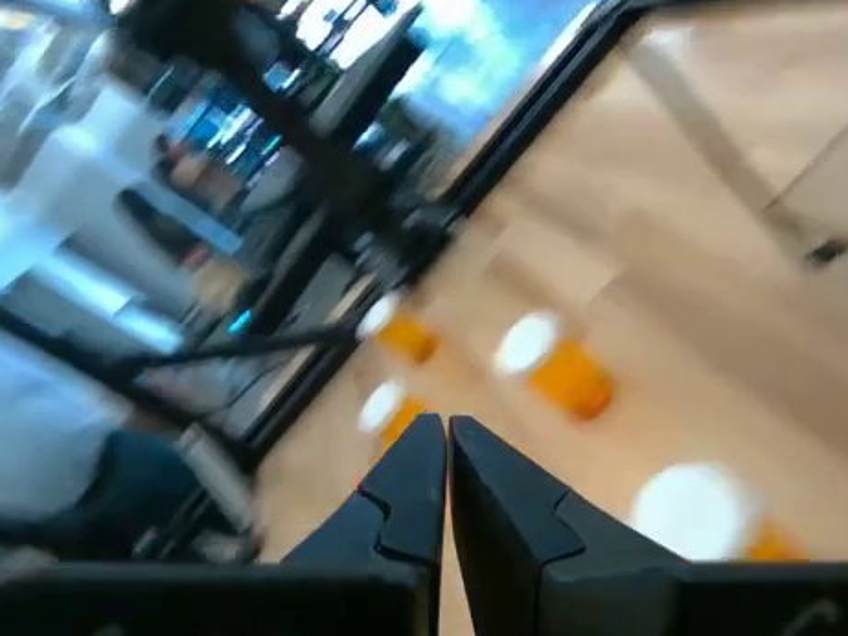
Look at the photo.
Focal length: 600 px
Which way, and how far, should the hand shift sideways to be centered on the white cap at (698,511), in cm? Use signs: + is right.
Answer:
10.1
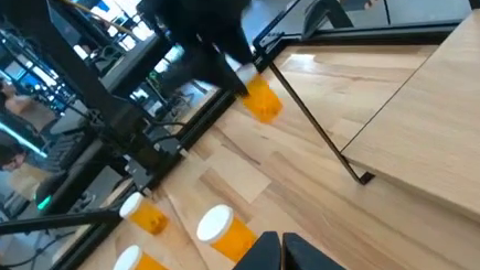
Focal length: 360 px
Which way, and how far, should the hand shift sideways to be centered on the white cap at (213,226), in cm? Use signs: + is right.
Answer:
-4.8
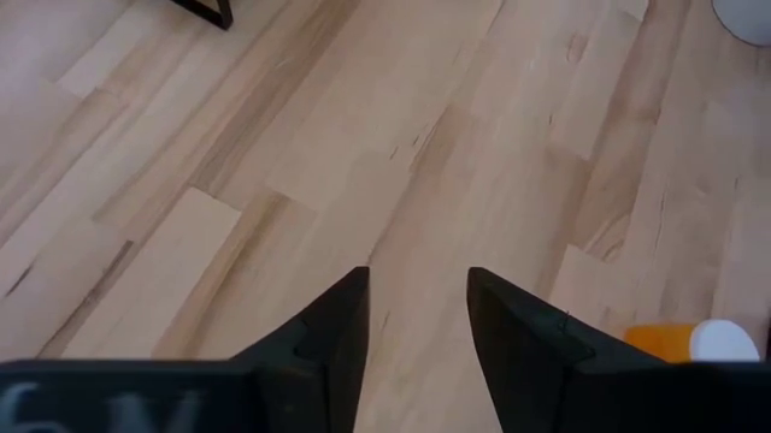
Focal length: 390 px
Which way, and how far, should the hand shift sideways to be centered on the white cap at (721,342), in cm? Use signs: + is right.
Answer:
20.3
